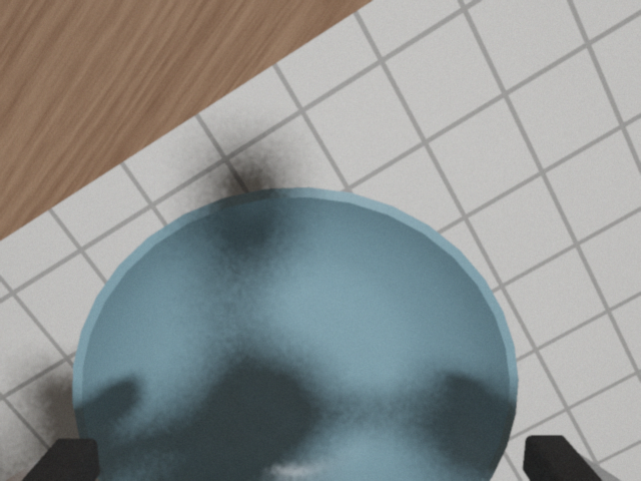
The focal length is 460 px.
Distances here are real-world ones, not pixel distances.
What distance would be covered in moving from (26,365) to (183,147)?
0.11 m

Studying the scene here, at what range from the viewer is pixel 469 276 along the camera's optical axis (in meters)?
0.14

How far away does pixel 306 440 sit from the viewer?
0.19 metres

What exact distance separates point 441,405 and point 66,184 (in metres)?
0.16

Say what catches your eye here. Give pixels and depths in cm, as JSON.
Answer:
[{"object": "bowl", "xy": [295, 349], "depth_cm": 18.0}]

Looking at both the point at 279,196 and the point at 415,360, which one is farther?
the point at 415,360

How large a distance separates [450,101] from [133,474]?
0.570 ft

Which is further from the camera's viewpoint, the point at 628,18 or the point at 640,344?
the point at 640,344

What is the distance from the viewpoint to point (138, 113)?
16.3cm

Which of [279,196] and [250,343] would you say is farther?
[250,343]

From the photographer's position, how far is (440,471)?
175 millimetres

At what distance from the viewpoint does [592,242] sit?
0.18 m

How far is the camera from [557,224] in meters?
0.18

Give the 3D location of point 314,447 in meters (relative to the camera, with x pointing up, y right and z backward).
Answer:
(-0.085, -0.002, -0.191)

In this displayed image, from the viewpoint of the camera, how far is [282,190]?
0.449 ft

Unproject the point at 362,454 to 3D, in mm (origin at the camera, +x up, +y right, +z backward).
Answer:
(-87, 17, -189)

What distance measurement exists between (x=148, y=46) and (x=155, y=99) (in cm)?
1.7

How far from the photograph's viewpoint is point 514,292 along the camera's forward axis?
0.18m
